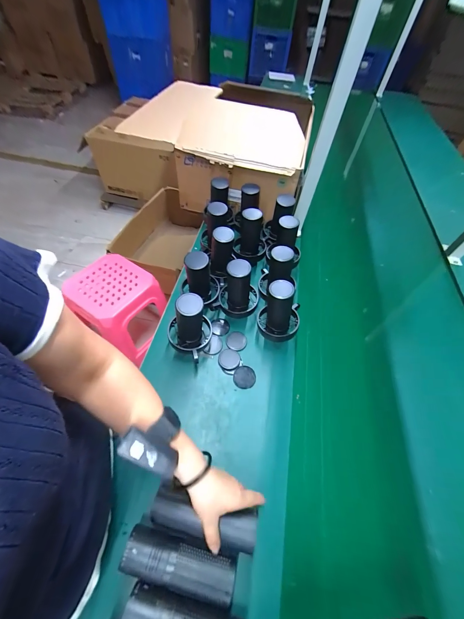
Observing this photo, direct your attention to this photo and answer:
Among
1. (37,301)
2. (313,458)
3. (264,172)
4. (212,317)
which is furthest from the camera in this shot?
(313,458)

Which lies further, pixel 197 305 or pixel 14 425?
pixel 197 305

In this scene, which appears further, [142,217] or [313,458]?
[142,217]

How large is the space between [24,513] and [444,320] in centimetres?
138.7

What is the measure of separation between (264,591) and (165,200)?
5.911 feet

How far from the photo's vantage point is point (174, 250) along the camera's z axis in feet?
5.671

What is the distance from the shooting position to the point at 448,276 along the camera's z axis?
1.007 meters

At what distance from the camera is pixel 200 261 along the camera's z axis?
21.79 inches

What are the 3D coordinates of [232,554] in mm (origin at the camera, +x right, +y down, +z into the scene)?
(1, 370, 382)

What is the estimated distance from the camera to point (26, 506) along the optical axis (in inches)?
6.49

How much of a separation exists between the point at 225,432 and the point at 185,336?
220 mm

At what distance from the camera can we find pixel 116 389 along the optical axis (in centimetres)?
31.8

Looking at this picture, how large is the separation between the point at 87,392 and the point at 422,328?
4.431ft

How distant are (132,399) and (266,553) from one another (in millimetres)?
367

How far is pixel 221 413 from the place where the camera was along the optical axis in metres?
0.533

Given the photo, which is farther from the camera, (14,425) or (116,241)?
(116,241)

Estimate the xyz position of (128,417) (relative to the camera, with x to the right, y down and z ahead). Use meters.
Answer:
(-0.133, 0.139, 0.323)

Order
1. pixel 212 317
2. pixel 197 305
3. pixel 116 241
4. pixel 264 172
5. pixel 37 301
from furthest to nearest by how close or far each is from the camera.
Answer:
pixel 116 241
pixel 264 172
pixel 212 317
pixel 197 305
pixel 37 301

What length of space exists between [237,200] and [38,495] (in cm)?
85.7

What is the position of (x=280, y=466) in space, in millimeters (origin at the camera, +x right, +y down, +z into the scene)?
(91, 296, 476)

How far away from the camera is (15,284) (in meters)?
0.204

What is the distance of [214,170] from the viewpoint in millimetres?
769

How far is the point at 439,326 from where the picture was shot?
3.583 ft
